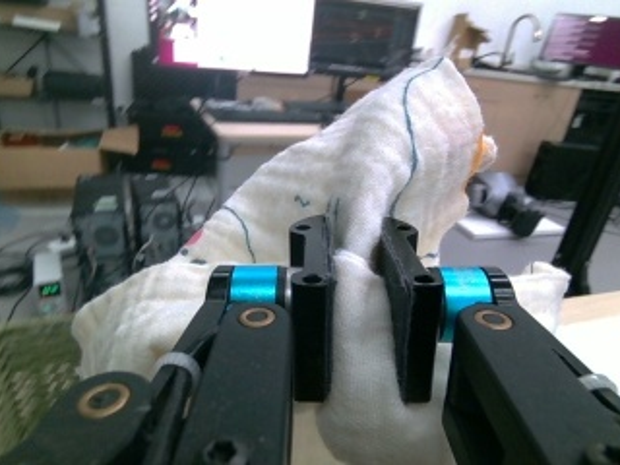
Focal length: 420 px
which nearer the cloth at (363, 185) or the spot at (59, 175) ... the cloth at (363, 185)
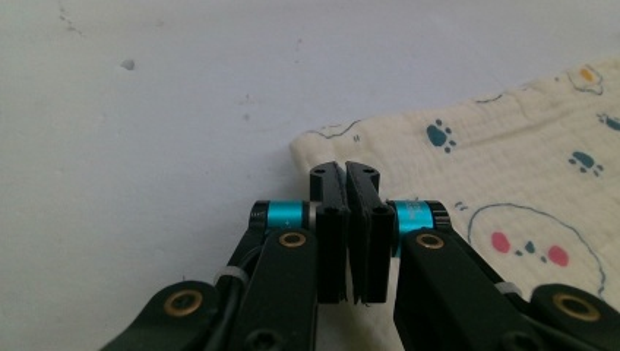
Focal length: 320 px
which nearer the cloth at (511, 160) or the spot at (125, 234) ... the spot at (125, 234)
